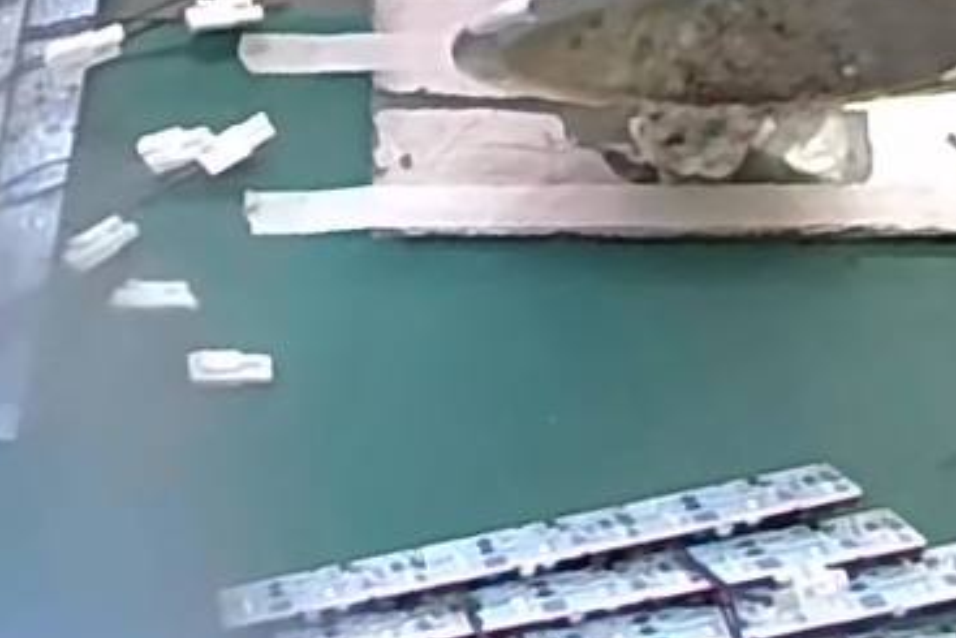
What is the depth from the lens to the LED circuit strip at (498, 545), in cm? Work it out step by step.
Edge pixels: (221, 614), (853, 480)
Real span across the line of sight ≈ 19.3 cm
Span in the image = √((853 - 221)² + (614 - 480)²) = 646 px
Focal length ≈ 1460 px
Depth = focal length × real span / span in the image = 1460 × 19.3 / 646 = 43.6 cm
